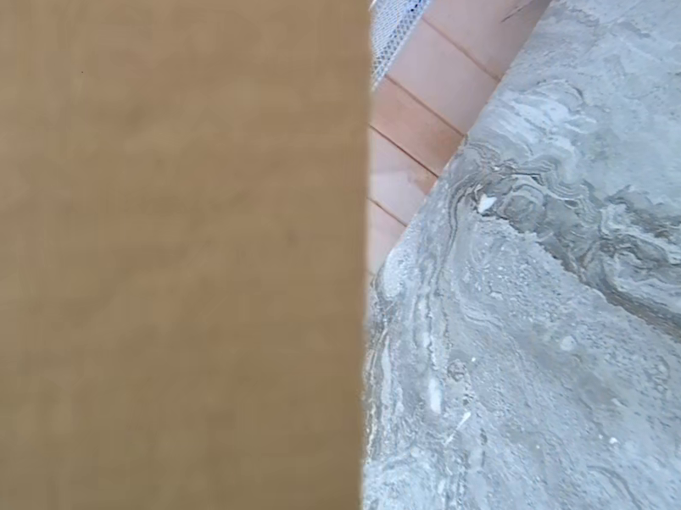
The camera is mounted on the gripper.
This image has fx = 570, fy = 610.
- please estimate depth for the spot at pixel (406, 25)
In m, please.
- 0.585 m.
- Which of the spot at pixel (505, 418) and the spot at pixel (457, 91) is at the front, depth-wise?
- The spot at pixel (505, 418).
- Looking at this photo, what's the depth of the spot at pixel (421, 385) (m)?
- 0.519 m.
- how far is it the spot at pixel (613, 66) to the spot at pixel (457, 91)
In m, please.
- 0.221 m.
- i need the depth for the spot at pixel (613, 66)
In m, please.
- 0.538 m.
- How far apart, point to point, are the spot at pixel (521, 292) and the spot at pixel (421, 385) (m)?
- 0.108 m.
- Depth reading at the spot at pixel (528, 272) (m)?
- 0.490 m.
